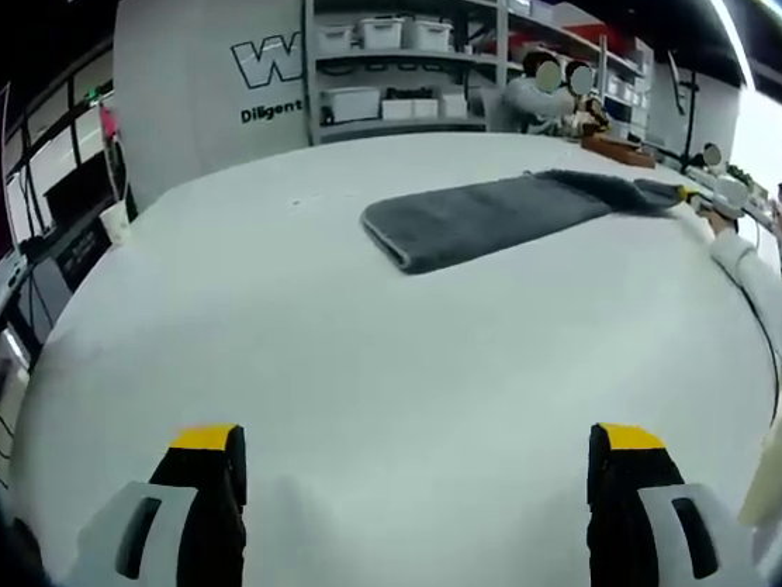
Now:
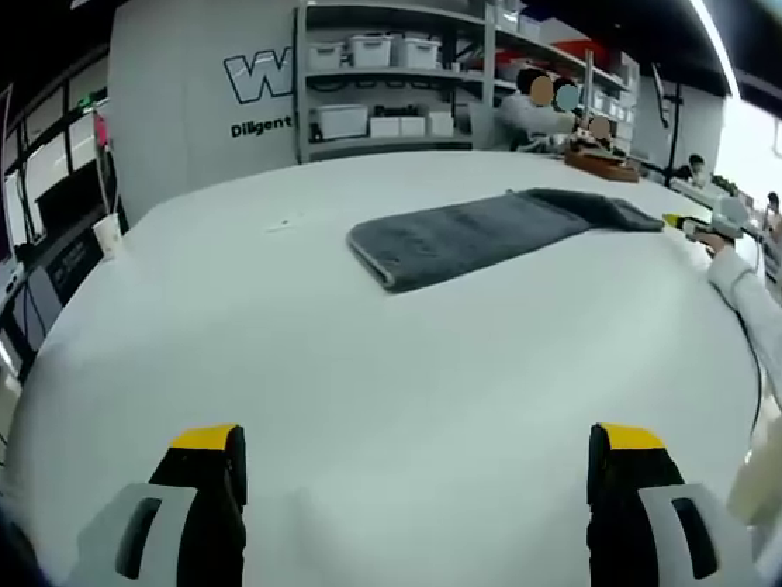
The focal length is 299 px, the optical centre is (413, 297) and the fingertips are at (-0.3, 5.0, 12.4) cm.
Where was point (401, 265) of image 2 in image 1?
[418, 244]
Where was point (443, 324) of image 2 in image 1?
[462, 307]
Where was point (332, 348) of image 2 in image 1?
[344, 333]
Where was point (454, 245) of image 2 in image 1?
[473, 225]
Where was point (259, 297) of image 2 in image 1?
[269, 280]
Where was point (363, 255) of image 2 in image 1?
[378, 235]
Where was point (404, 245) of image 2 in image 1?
[421, 225]
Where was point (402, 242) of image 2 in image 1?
[419, 222]
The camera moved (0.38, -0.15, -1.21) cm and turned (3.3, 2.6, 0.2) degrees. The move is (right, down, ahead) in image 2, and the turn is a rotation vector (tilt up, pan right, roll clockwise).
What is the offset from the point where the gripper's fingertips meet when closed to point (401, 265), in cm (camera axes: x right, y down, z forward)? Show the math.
In image 1: (418, 244)
Lens distortion: small
With the camera's turn undone = (418, 244) rotated by (-3.3, -2.6, -0.2) degrees = (404, 262)
Shift in x = 404 - 401 = 3 px, too small to triangulate
Depth: about 30.1 cm
Right of the camera = (x - centre x) * depth / focal length = (401 - 413) * 30.1 / 299 = -1.2 cm
Down from the camera = (y - centre y) * depth / focal length = (265 - 297) * 30.1 / 299 = -3.2 cm
Offset = (right, down, depth) - fingertips = (-1.2, -3.2, 30.1) - (-0.3, 5.0, 12.4) = (-0.9, -8.2, 17.7) cm
If I closed now, would that point be between the fingertips? no
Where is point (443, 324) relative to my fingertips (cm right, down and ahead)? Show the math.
In image 1: (462, 307)
Lens distortion: small
With the camera's turn undone = (462, 307) rotated by (-3.3, -2.6, -0.2) degrees = (448, 324)
Shift in x = 448 - 443 = 5 px, too small to triangulate
Depth: about 24.5 cm
Right of the camera = (x - centre x) * depth / focal length = (443 - 413) * 24.5 / 299 = 2.5 cm
Down from the camera = (y - centre y) * depth / focal length = (324 - 297) * 24.5 / 299 = 2.2 cm
Offset = (right, down, depth) - fingertips = (2.5, 2.2, 24.5) - (-0.3, 5.0, 12.4) = (2.8, -2.8, 12.1) cm
If I closed now, would that point be between the fingertips? no
